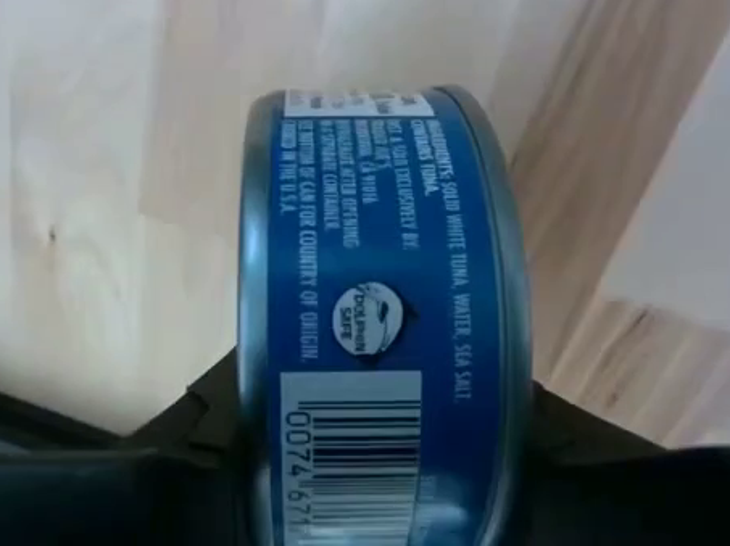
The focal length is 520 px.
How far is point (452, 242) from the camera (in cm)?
6.8
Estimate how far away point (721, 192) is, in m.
0.127
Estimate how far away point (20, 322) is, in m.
0.195
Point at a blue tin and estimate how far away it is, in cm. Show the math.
Pixel: (381, 303)
Edge pixels: (239, 318), (528, 314)
Size in the image = √((528 - 239)² + (318 - 314)²) = 289 px
True size ≈ 3.8 cm
Depth = focal length · true size / size in the image = 520 · 3.8 / 289 = 6.8 cm
